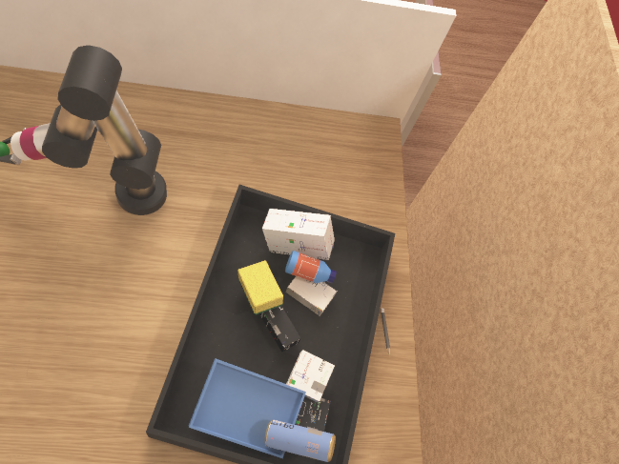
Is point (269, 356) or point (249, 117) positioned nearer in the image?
point (269, 356)

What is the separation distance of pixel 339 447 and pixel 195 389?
1.093 feet

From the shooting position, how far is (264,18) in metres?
1.352

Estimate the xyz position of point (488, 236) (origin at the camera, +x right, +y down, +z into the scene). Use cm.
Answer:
(46.8, 1.3, 148.2)

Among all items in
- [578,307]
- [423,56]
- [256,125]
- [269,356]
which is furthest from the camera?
[256,125]

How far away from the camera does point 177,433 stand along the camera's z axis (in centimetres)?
116.0

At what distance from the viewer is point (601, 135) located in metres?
1.074

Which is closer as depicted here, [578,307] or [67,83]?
[67,83]

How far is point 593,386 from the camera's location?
101.7cm

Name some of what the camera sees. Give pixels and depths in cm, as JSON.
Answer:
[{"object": "sponge", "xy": [260, 288], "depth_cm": 124.7}, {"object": "bottle", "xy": [309, 268], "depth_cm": 128.9}, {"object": "box", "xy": [299, 233], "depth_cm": 128.8}]

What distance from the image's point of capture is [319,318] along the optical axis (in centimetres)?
133.2

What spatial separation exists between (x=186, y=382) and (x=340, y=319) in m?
0.379

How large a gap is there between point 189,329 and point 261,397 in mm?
210

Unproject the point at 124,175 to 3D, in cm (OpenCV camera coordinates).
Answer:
(-40.4, -12.3, 123.8)

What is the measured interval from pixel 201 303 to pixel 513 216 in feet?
2.508

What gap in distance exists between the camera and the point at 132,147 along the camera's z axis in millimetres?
1186

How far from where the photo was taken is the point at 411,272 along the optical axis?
2047 millimetres

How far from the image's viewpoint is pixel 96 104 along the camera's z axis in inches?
40.70
